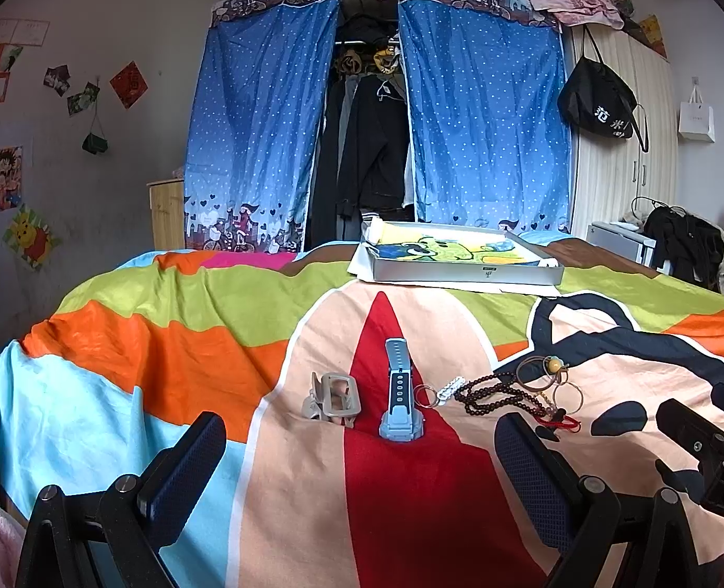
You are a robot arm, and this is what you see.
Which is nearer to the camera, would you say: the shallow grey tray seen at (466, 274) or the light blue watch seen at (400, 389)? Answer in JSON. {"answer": "light blue watch"}
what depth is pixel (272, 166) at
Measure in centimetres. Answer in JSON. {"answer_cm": 117.5}
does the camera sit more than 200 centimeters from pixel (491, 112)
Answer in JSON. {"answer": false}
